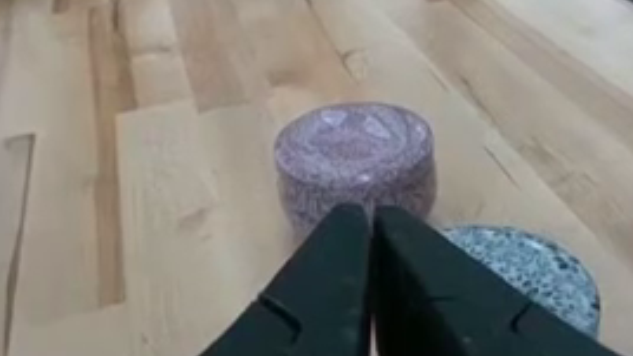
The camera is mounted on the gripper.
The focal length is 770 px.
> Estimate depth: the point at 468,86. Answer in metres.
0.404 metres
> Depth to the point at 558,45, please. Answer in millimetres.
430 millimetres
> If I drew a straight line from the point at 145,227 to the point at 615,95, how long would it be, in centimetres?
23.5 centimetres
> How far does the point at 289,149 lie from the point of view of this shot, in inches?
11.7 inches
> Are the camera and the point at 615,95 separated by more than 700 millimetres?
No
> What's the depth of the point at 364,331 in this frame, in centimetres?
7.2 centimetres
